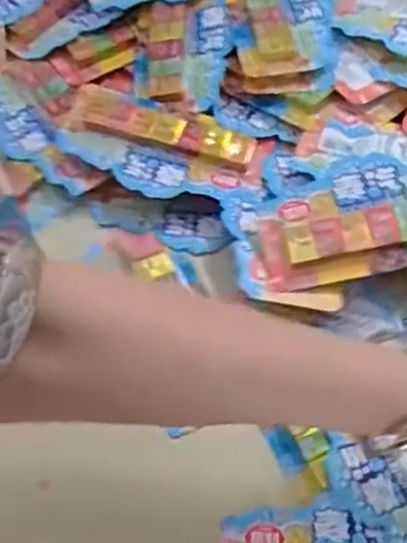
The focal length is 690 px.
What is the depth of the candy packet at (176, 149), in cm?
48.0
